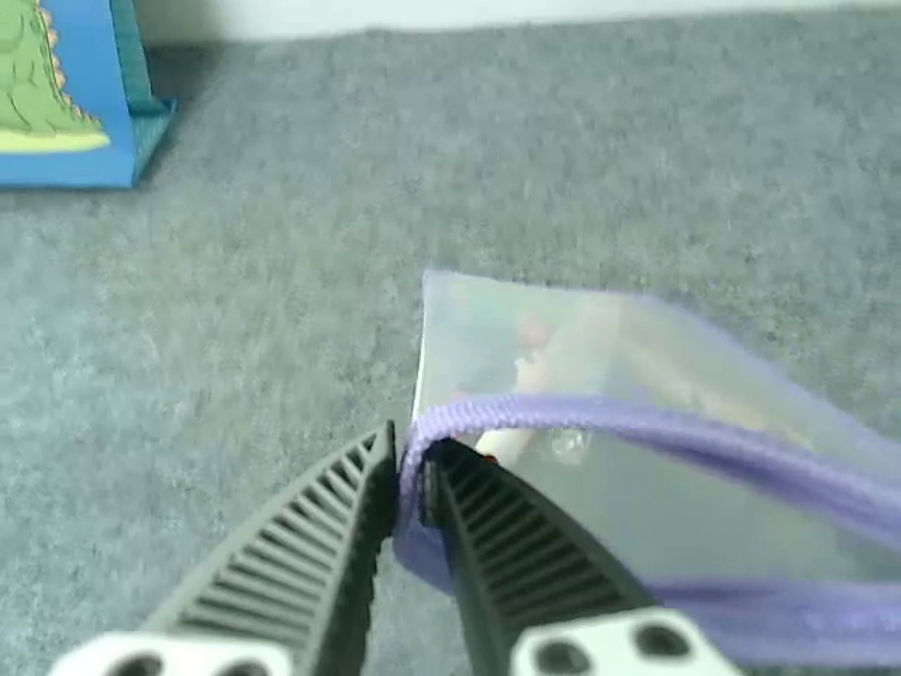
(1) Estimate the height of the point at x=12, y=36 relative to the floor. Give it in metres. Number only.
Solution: 0.076
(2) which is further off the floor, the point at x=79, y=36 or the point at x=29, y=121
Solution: point at x=79, y=36
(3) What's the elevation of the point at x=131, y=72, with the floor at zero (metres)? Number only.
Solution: 0.047
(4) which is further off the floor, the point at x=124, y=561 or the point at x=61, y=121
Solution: point at x=61, y=121
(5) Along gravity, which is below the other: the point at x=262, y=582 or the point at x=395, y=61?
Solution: point at x=395, y=61
